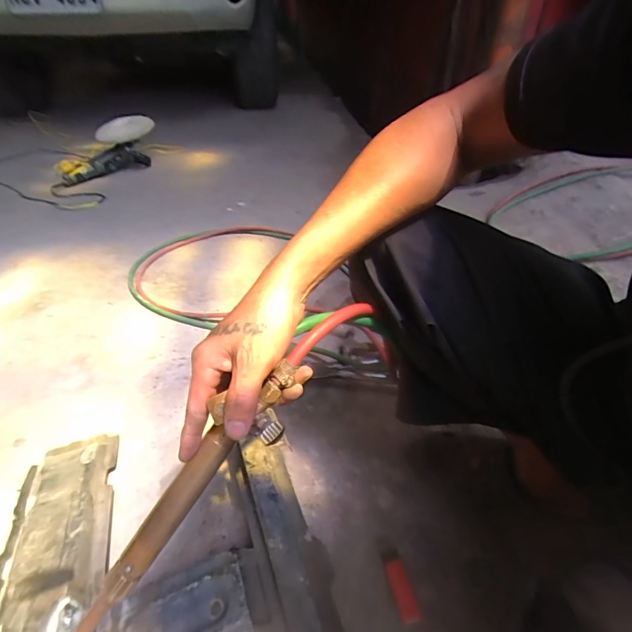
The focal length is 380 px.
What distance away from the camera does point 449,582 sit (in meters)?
0.484

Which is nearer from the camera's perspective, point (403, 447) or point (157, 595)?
point (157, 595)

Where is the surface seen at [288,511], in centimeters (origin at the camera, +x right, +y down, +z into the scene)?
(-3.5, 24.8, 48.2)

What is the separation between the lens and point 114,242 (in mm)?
1194

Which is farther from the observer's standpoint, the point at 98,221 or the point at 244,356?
the point at 98,221

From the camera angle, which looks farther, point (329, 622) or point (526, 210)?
point (526, 210)

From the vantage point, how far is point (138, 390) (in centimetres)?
73.8

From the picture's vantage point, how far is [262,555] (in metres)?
0.463

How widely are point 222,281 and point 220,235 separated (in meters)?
0.212

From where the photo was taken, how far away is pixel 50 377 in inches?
29.77

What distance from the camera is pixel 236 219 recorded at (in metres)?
1.338

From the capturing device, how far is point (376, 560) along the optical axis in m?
0.511

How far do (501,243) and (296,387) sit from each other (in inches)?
11.31

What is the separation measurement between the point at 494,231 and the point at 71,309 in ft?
3.087

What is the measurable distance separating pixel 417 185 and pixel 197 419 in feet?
0.904

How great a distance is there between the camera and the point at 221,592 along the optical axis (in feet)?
1.381

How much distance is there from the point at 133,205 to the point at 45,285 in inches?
18.61

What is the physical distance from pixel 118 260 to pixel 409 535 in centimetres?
100.0

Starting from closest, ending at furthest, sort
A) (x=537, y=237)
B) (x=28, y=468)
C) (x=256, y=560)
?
1. (x=256, y=560)
2. (x=28, y=468)
3. (x=537, y=237)

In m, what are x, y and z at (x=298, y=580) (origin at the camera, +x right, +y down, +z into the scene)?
(-0.019, 0.292, 0.418)

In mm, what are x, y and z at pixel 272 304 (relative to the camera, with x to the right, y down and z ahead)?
(-34, -9, 297)

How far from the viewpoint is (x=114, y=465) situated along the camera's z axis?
604 mm

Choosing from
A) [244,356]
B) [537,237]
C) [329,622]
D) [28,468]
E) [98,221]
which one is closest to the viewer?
[244,356]
